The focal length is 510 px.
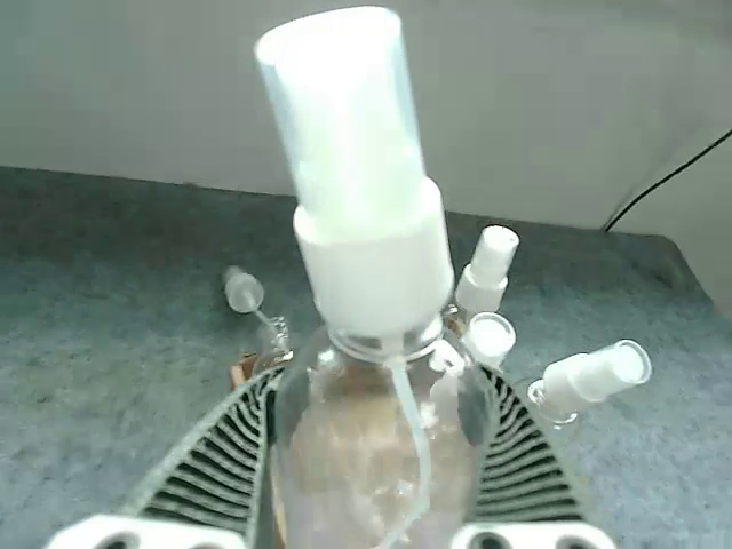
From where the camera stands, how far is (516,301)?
0.44m

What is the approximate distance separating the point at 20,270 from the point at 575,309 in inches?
16.74

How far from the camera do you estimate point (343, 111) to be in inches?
2.69

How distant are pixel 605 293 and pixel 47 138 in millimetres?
487

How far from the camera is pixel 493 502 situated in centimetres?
8.5

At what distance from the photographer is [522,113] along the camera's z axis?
448 millimetres

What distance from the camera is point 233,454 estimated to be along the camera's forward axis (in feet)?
0.30

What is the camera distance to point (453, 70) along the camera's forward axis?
41.2 cm

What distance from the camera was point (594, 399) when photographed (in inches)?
8.42

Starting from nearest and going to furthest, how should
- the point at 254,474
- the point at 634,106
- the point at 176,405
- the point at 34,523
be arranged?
the point at 254,474, the point at 34,523, the point at 176,405, the point at 634,106

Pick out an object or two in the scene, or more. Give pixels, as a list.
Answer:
- clear bottle (378, 447)

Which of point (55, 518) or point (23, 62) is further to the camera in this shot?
point (23, 62)

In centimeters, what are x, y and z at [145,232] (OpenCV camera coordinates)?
(-17.9, -3.3, 39.7)

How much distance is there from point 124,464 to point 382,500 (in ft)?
0.75

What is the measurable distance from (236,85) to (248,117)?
2.7 cm

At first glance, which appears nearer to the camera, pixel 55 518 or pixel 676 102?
pixel 55 518

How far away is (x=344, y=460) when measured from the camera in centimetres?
9.6

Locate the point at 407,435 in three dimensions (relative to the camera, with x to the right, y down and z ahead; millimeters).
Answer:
(5, 29, 95)
